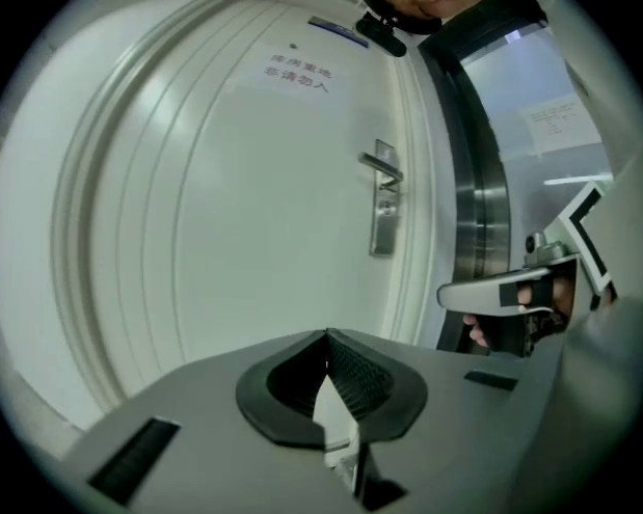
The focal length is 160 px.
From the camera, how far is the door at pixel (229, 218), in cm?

29.4 cm

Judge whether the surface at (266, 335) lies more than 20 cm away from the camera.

yes

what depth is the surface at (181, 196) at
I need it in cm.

25.3 cm

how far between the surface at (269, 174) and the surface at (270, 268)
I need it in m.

0.209 m

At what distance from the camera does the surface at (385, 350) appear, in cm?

7.3 cm

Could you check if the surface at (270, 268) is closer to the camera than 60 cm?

yes

